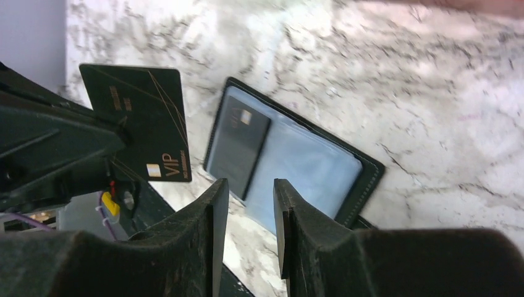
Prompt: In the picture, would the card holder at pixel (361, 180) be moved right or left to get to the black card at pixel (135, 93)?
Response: left

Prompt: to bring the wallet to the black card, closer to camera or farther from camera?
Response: closer

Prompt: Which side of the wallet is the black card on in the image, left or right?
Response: left

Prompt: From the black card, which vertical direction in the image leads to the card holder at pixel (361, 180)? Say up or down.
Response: down

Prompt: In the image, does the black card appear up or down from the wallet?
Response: up

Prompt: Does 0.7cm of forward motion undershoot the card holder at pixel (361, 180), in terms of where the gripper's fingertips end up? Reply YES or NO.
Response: YES

